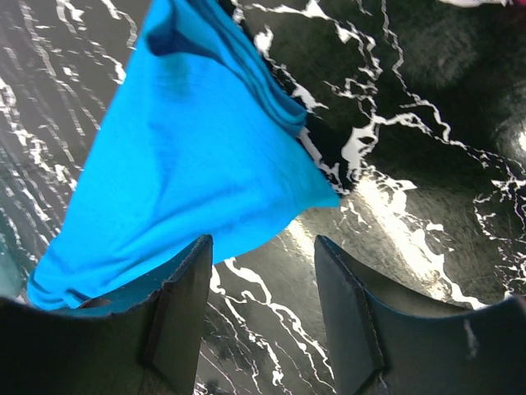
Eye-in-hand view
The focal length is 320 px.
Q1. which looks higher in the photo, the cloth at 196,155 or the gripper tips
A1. The cloth at 196,155.

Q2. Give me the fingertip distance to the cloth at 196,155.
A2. Roughly 10.6 cm.

